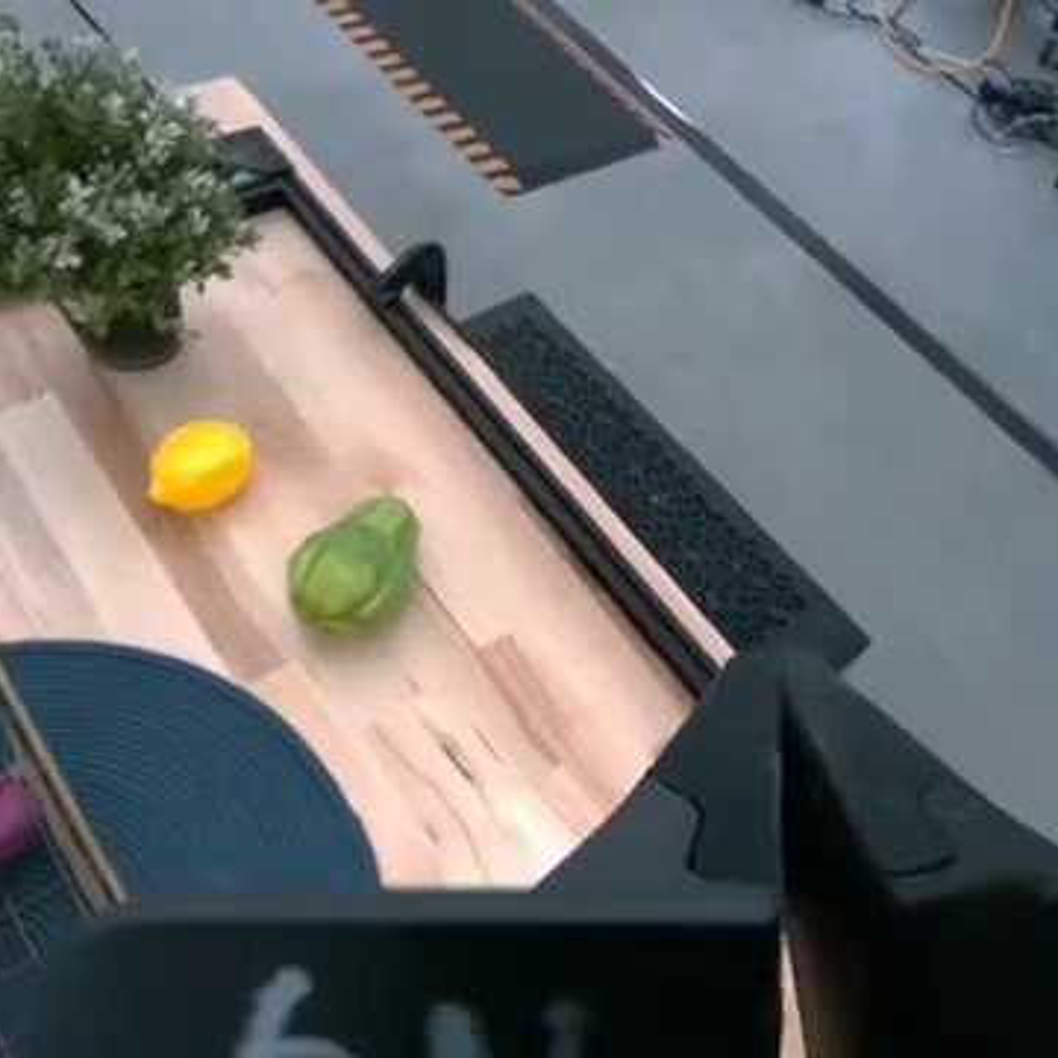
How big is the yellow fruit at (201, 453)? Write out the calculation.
Physical span ≈ 5.7 cm
Edge pixels: (201, 421), (201, 509)
Span in the image = 509 − 421 = 88 px
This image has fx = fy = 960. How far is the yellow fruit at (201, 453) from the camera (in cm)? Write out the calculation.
Depth = focal length × physical span / span in the image = 960 × 5.7 / 88 = 62.2 cm
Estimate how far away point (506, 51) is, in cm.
255.3
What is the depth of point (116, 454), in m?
0.645
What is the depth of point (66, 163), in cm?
55.7
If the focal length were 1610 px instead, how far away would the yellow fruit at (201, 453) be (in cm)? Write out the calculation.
Depth = focal length × physical span / span in the image = 1610 × 5.7 / 88 = 104.3 cm
